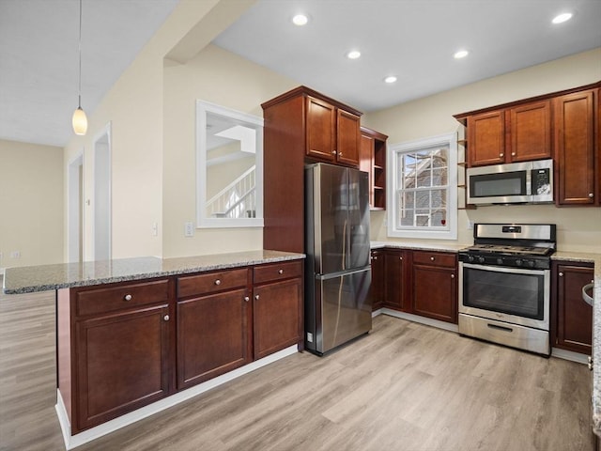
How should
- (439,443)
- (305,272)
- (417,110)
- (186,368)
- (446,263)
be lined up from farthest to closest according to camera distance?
1. (417,110)
2. (446,263)
3. (305,272)
4. (186,368)
5. (439,443)

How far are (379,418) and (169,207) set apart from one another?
7.37 ft

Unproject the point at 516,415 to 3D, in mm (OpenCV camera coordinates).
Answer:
(1397, 1233, 2023)

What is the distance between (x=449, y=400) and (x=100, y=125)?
504 cm

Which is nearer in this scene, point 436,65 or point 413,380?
point 413,380

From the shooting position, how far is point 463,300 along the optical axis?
11.0ft

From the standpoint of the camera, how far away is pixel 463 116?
365 centimetres

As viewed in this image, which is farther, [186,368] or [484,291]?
[484,291]

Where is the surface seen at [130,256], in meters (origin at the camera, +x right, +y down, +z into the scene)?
(-1.76, 0.32, 3.22)

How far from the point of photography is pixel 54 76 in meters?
3.60

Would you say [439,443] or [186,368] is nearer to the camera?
[439,443]

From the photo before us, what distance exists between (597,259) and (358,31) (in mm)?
2817

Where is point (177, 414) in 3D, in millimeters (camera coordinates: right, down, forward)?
(-806, 1235, 2037)

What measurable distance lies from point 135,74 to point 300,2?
1.84 m

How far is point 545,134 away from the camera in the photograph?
315 centimetres

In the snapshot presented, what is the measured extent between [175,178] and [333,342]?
82.1 inches

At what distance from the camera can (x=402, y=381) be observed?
96.2 inches

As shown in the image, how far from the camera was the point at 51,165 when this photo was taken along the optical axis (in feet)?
21.9

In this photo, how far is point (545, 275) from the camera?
9.41ft

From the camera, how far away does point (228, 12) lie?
2.12 meters

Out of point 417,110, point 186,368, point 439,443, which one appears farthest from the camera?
point 417,110

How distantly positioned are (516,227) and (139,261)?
3831mm

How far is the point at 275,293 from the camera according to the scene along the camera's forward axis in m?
2.70
